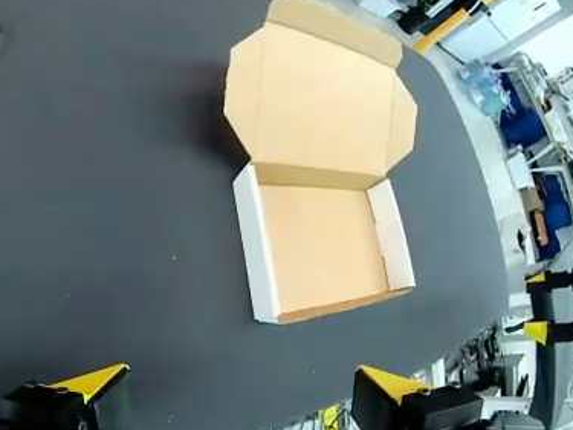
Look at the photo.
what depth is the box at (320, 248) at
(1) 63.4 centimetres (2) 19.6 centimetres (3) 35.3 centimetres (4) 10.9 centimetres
3
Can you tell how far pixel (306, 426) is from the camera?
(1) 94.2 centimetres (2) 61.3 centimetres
1
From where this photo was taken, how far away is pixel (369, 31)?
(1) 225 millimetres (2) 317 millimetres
2
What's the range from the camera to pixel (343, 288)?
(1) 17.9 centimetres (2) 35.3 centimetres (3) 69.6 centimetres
2
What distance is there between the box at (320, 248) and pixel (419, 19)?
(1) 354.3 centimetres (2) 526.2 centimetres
1
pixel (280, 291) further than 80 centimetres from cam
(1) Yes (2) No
2
